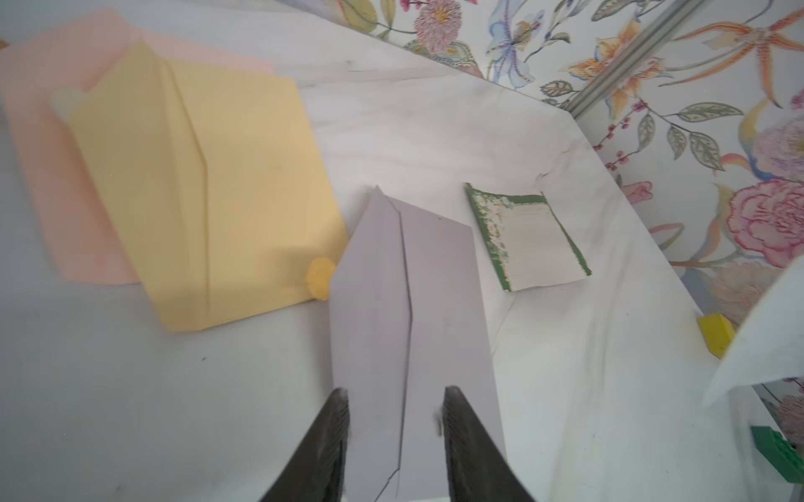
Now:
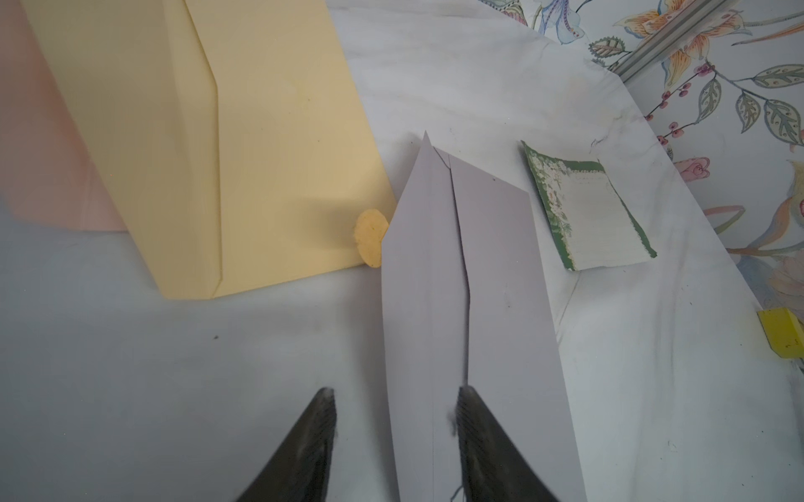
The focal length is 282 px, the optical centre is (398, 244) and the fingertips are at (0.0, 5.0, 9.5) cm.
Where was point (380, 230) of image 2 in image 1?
[327, 272]
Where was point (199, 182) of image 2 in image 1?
[192, 240]
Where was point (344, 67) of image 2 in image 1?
[310, 138]
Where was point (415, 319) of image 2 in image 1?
[363, 340]
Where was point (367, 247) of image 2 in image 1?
[317, 285]
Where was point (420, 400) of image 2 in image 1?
[366, 405]
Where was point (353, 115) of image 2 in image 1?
[316, 176]
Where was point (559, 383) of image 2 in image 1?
[491, 388]
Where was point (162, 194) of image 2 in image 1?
[165, 252]
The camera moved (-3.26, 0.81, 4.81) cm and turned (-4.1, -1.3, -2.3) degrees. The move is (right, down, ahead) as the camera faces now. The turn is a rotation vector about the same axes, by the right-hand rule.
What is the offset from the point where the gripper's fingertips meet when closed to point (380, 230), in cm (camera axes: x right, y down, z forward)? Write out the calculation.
Match in image 1: (327, 272)
Lens distortion: small
Without the rotation = (327, 272) rotated by (4.1, 1.3, 2.3) degrees = (333, 249)
Shift in x = 333 − 380 = -47 px
Pixels from centre = 333 − 398 = -65 px
Depth = (focal length × move right − pixels from centre × move ahead) ÷ shift = (282 × (-3.26) − (-65) × 4.81) ÷ (-47) = (-919.32 − (-312.65)) ÷ (-47) = -606.67 ÷ (-47) = 12.9 cm
Right of the camera = (x − centre x) × depth ÷ focal length = (380 − 398) × 12.9 ÷ 282 = -0.8 cm
Down from the camera = (y − centre y) × depth ÷ focal length = (230 − 244) × 12.9 ÷ 282 = -0.6 cm
From the fingertips = (right, down, depth) − fingertips = (-0.8, -0.6, 12.9) − (0.0, 5.0, 9.5) = (-0.8, -5.6, 3.4) cm
Would closing now pinch that exact spot? no
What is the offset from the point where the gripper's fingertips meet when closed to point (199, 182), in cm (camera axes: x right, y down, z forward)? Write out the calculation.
Match in image 1: (192, 240)
Lens distortion: small, but non-square pixels can throw off triangulation
Depth by eye ≈ 13.5 cm
Right of the camera ≈ -9.5 cm
Down from the camera ≈ -2.8 cm
From the fingertips = (right, down, depth) − fingertips = (-9.5, -2.8, 13.5) − (0.0, 5.0, 9.5) = (-9.5, -7.8, 4.0) cm
Would closing now pinch that exact spot? no
